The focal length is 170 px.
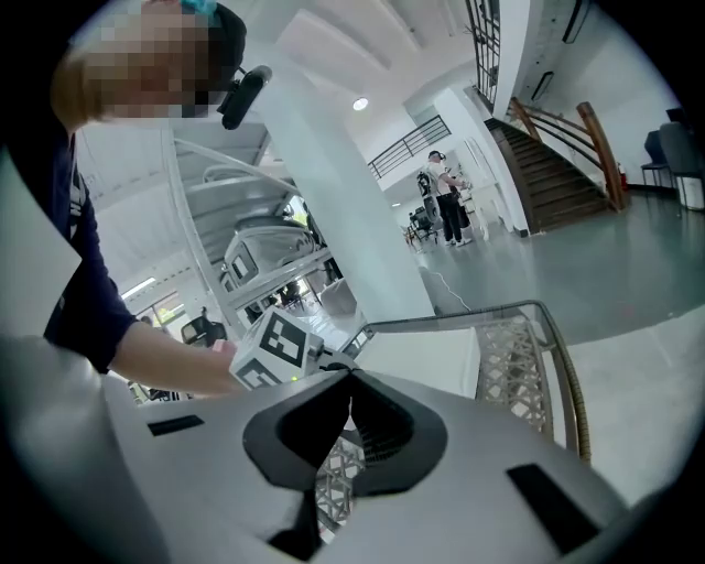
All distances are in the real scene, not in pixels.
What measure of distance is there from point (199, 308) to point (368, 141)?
7481mm

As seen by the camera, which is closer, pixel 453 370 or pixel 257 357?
pixel 257 357

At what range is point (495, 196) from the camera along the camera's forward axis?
1.753m

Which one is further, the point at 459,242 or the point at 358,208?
the point at 459,242

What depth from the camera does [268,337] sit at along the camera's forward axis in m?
0.160

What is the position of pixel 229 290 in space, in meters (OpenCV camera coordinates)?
(-0.727, 0.042, 0.846)

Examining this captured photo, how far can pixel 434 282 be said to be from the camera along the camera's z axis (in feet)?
5.618

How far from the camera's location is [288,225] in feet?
2.266

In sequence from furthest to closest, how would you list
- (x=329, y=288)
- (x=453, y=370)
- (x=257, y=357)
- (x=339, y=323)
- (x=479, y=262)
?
1. (x=479, y=262)
2. (x=329, y=288)
3. (x=339, y=323)
4. (x=453, y=370)
5. (x=257, y=357)

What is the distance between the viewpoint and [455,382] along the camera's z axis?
20.1cm

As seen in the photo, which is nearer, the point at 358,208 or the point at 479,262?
the point at 358,208

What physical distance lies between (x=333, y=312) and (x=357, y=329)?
15.44 inches

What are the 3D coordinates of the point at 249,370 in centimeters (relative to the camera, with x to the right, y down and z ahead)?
(-10.7, 9.1, 14.4)

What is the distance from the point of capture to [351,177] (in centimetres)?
54.8

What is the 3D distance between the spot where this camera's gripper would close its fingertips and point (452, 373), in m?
0.216

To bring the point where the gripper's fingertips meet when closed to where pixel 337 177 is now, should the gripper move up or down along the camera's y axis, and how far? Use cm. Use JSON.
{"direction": "up", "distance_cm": 41.1}

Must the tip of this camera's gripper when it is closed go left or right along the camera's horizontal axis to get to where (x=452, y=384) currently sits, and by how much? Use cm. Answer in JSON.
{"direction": "right", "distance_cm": 15.3}

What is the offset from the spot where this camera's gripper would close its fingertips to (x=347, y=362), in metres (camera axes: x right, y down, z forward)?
(-0.002, 0.073, 0.141)

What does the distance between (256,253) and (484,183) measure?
2889 mm

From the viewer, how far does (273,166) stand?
3.955m

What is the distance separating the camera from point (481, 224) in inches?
79.94

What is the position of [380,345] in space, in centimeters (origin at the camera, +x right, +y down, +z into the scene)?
(6.8, 15.6, 39.7)

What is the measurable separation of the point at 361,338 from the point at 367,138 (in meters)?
6.902

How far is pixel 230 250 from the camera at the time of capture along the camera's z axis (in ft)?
1.954

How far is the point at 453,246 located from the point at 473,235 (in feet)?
1.728

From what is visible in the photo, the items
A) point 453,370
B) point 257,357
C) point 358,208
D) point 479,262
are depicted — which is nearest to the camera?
point 257,357

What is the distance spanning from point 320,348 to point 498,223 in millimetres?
4016
